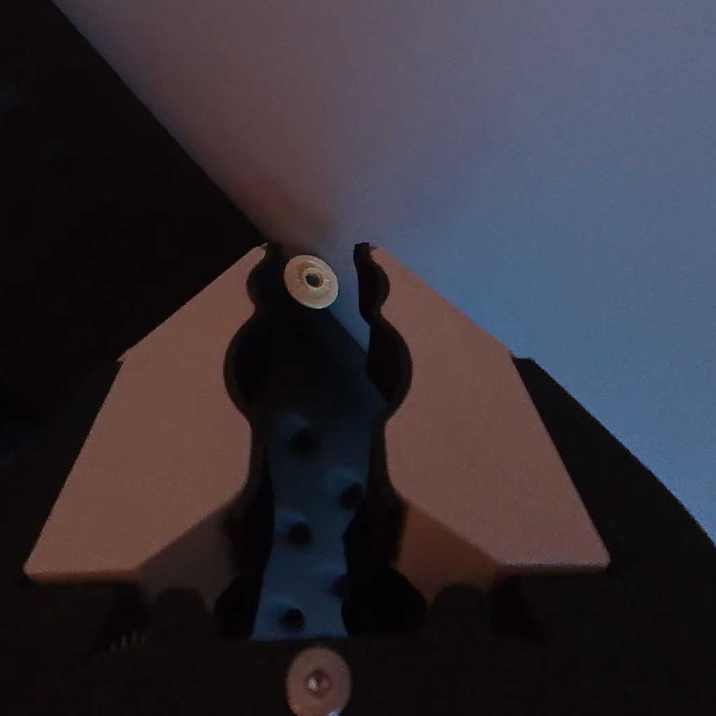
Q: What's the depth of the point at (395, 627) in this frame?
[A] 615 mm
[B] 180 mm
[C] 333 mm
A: B
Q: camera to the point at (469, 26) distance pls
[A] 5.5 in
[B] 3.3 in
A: A
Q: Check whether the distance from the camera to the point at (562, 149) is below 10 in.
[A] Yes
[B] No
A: A
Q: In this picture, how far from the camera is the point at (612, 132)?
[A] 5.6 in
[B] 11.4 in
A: A
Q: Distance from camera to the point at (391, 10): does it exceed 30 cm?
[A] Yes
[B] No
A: B
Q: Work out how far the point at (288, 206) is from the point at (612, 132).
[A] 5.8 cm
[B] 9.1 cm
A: B
